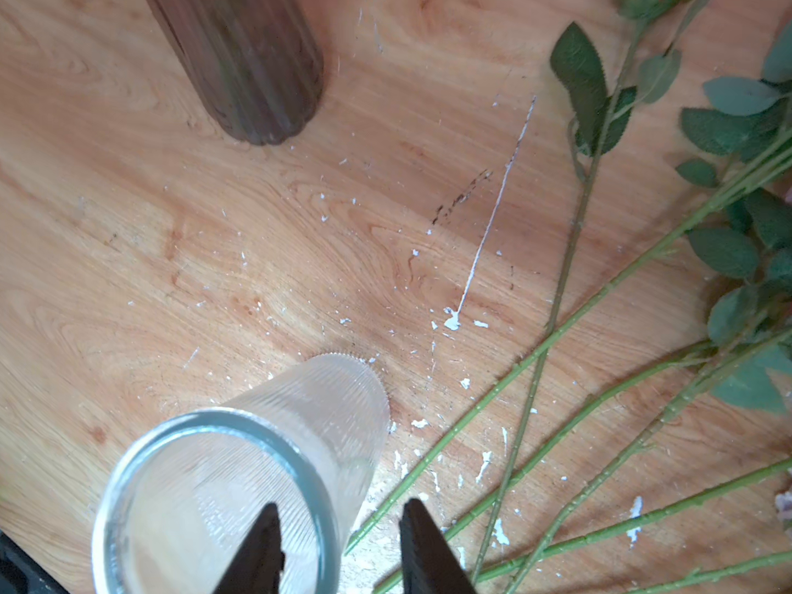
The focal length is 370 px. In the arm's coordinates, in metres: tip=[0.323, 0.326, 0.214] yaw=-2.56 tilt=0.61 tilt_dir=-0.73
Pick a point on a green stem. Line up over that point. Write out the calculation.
Green stem: pixel (642, 23)
Spot straight below the gripper: (338, 519)
Offset right in the image ≈ 0.191 m
Offset up in the image ≈ 0.261 m
Image right, in the arm's axes = (cos(yaw), sin(yaw)) = (cos(-2.56), sin(-2.56)) = (-0.836, -0.549)
Image up, in the arm's axes = (-sin(yaw), cos(yaw)) = (0.549, -0.836)
Move = offset right × image right + offset up × image up = 0.191 × (-0.836, -0.549) + 0.261 × (0.549, -0.836) = (-0.016, -0.323) m
New position = tip + move = (0.323, 0.326) + (-0.016, -0.323) = (0.307, 0.003) m
Distance to move = √((-0.016)² + (-0.323)²) = 0.323 m
Lined up to begin with (within 0.02 m)? 0.323 ≥ 0.02, so no
